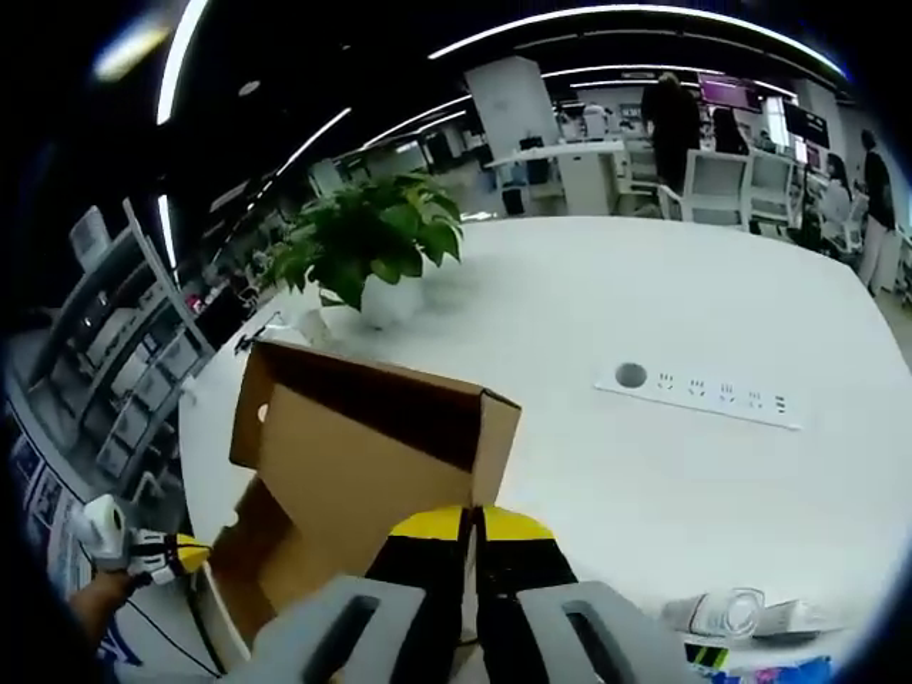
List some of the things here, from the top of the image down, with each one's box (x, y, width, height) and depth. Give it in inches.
white office chair: [620, 138, 41, 57]; 78.9 in
white desk: [487, 140, 137, 28]; 83.7 in
green potted plant: [262, 174, 200, 152]; 17.8 in

